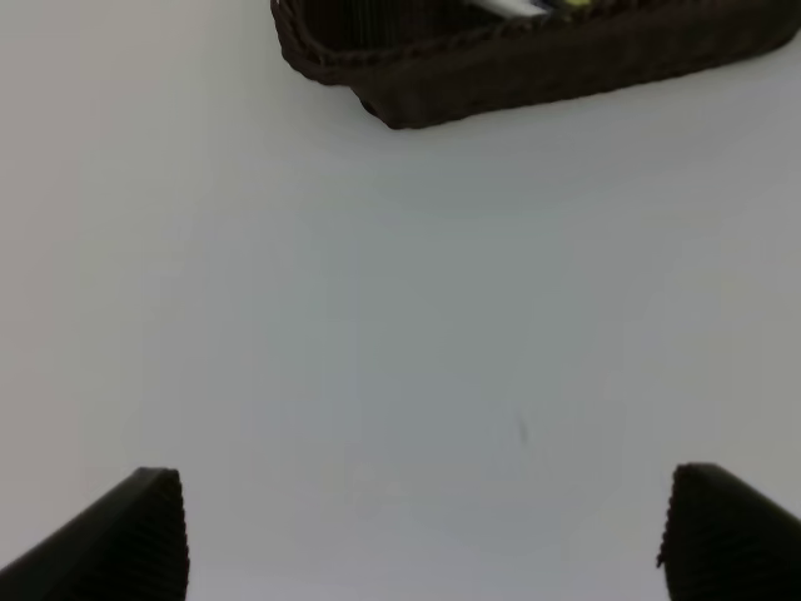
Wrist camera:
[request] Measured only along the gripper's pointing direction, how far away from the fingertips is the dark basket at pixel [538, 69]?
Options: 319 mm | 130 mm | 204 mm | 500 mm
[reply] 319 mm
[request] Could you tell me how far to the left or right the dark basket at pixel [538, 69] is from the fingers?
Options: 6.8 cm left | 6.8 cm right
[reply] 6.8 cm right
